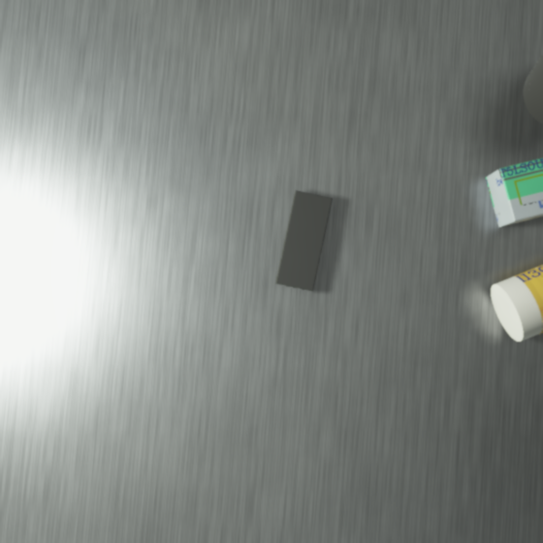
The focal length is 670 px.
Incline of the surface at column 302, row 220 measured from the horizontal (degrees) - 0 deg
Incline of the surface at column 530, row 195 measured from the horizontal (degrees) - 0 deg
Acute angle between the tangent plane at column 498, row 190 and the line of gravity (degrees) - 0 deg
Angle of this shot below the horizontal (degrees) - 87 deg
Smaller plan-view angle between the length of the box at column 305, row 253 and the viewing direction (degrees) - 15 deg
